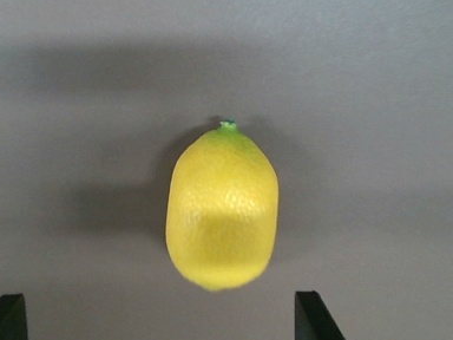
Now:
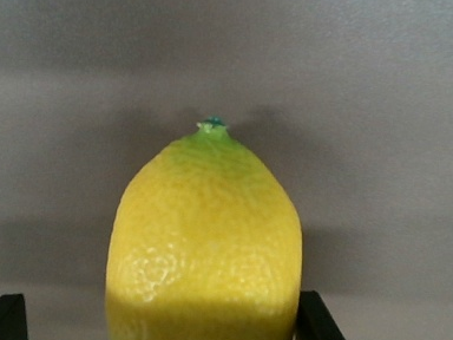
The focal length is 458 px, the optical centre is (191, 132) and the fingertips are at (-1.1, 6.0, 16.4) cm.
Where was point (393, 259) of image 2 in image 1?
[347, 211]
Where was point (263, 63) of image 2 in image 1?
[255, 90]
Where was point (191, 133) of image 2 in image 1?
[216, 128]
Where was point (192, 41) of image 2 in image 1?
[211, 76]
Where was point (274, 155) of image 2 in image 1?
[262, 143]
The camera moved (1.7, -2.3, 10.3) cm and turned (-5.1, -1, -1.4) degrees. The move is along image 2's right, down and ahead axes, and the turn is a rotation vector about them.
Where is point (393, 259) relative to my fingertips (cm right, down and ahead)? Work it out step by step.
Match in image 1: (347, 211)
Lens distortion: small
With the camera's turn undone = (347, 211) rotated by (5.1, 1, 1.4) degrees = (353, 174)
Disparity in y = 174 - 259 = -85 px
Pixels from centre = 174 - 132 = 42 px
Depth = (focal length · move down - pixels from centre · move ahead) / disparity = (458 · (-2.3) - 42 · 10.3) / (-85) = (-1053.4 - 432.6) / (-85) = -1486 / (-85) = 17.5 cm
Right of the camera = (x - centre x) · depth / focal length = (393 - 191) · 17.5 / 458 = 7.7 cm
Down from the camera = (y - centre y) · depth / focal length = (259 - 132) · 17.5 / 458 = 4.9 cm
From the fingertips = (right, down, depth) - fingertips = (7.7, 4.9, 17.5) - (-1.1, 6.0, 16.4) = (8.8, -1.1, 1.1) cm
Between the fingers? no
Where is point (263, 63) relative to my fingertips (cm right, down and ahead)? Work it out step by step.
Match in image 1: (255, 90)
Lens distortion: small, but the point shifts too little to triangulate reliably
Depth ≈ 15.8 cm
Right of the camera = (x - centre x) · depth / focal length = (263 - 191) · 15.8 / 458 = 2.5 cm
Down from the camera = (y - centre y) · depth / focal length = (63 - 132) · 15.8 / 458 = -2.4 cm
From the fingertips = (right, down, depth) - fingertips = (2.5, -2.4, 15.8) - (-1.1, 6.0, 16.4) = (3.6, -8.4, -0.6) cm
Between the fingers? no
